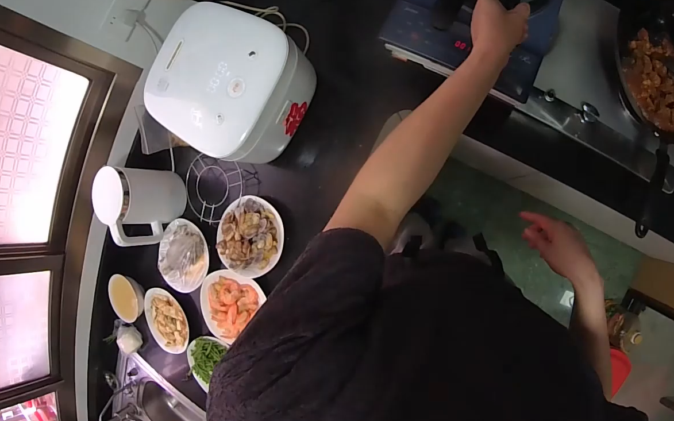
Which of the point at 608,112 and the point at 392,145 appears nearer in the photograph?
the point at 392,145

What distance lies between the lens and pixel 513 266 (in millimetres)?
1377

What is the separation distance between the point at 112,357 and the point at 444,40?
1422 mm

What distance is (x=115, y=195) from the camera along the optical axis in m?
0.708

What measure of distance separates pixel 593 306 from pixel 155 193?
96.0 cm

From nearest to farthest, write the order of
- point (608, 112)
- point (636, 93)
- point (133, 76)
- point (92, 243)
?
point (636, 93), point (608, 112), point (133, 76), point (92, 243)

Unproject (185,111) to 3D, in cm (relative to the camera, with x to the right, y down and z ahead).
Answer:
(-30.9, -18.6, 64.4)

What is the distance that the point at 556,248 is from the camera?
0.426 m

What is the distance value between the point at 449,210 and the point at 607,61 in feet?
3.194

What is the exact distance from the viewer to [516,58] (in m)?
0.534

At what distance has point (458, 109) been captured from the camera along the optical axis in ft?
1.212

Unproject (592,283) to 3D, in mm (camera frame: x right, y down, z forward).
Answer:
(331, 113, 374)

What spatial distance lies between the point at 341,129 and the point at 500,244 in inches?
38.09

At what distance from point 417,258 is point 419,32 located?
0.399 meters

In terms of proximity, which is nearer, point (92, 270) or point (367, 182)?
point (367, 182)

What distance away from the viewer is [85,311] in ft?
2.978

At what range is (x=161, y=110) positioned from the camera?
670 millimetres

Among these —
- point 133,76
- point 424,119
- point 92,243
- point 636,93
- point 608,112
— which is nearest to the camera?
point 424,119

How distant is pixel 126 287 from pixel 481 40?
1068mm

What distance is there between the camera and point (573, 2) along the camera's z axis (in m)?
0.595

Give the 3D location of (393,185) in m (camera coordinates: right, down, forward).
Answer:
(0.062, -0.027, 0.385)

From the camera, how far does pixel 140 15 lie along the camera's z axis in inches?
25.14

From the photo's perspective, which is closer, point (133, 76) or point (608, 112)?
point (608, 112)
